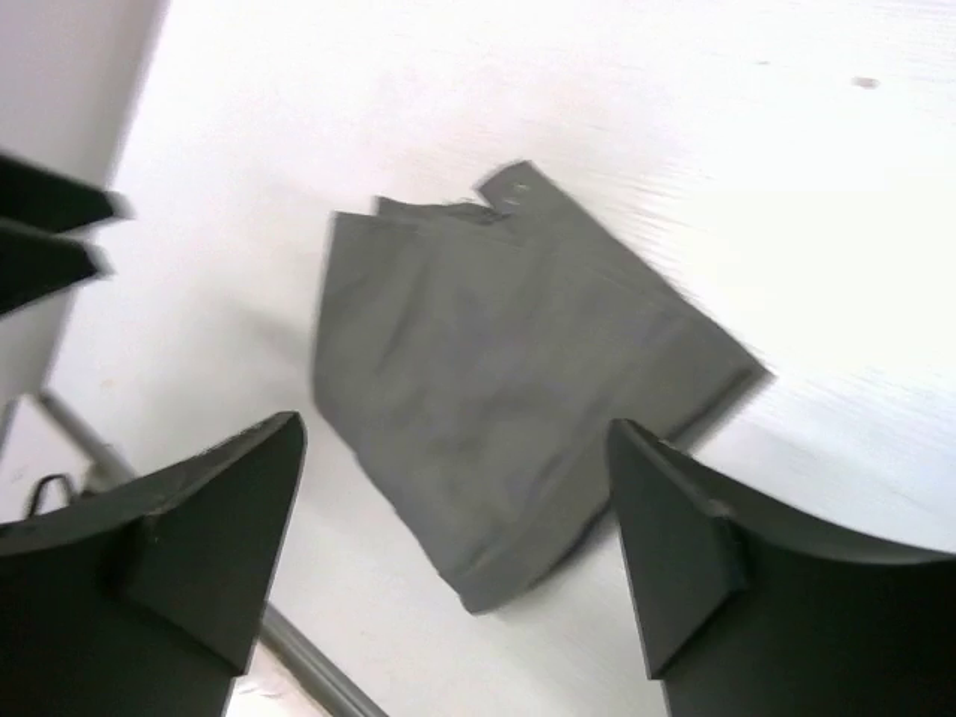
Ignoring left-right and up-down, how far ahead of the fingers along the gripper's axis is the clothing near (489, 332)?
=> Around 19.0 centimetres forward.
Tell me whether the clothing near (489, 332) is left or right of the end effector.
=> My answer: right.
